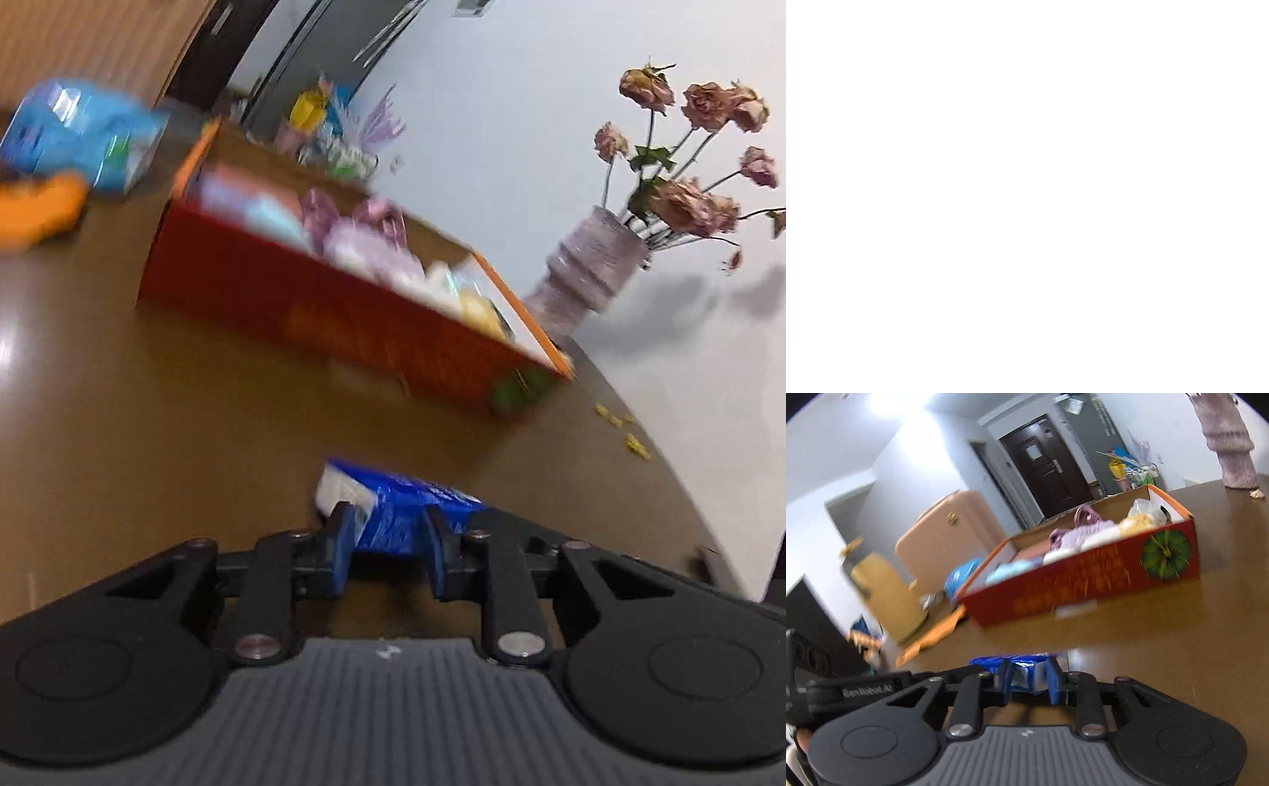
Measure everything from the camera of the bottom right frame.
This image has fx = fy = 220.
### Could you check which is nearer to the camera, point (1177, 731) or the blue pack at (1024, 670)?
point (1177, 731)

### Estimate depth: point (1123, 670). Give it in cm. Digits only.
16.6

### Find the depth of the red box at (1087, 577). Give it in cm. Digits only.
22.9

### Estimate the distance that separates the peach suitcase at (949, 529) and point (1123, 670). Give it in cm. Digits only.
51.8

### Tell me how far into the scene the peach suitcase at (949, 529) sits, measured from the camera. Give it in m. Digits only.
0.520

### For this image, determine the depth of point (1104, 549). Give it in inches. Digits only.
8.0

